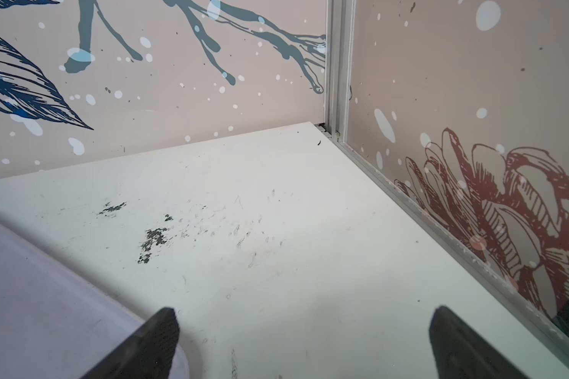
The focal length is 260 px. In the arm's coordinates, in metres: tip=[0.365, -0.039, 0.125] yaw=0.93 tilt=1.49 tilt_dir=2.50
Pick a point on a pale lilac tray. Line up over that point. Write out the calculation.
Pale lilac tray: at (29, 326)
Spot straight below the gripper: below the image
Offset right in the image ≈ -0.221 m
Offset up in the image ≈ 0.064 m
Image right, in the arm's axes = (cos(yaw), sin(yaw)) = (cos(0.93), sin(0.93)) = (0.598, 0.802)
Image up, in the arm's axes = (-sin(yaw), cos(yaw)) = (-0.802, 0.598)
Move = offset right * image right + offset up * image up = -0.221 * (0.598, 0.802) + 0.064 * (-0.802, 0.598) = (-0.183, -0.139) m
Goal = tip + move = (0.365, -0.039) + (-0.183, -0.139) = (0.182, -0.178) m
Distance to move = sqrt((-0.183)^2 + (-0.139)^2) = 0.230 m
Lined up before moving (within 0.02 m)? 0.230 >= 0.02, so no
